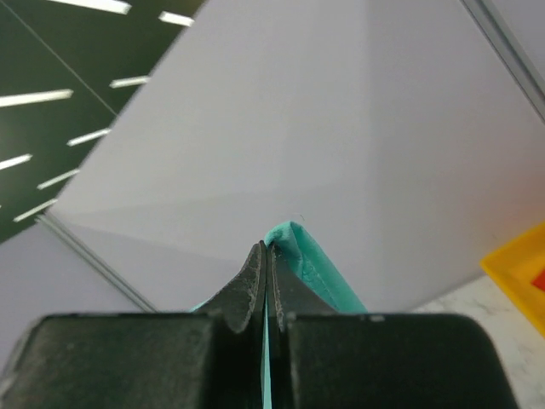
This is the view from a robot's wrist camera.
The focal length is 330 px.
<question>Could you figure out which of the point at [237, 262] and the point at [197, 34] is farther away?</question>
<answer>The point at [237, 262].</answer>
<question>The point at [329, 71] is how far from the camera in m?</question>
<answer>0.717 m.</answer>
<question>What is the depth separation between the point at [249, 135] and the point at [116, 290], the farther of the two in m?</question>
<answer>0.315 m.</answer>
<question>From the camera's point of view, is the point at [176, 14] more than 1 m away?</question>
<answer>Yes.</answer>
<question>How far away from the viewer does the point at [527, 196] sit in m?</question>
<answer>0.746 m.</answer>
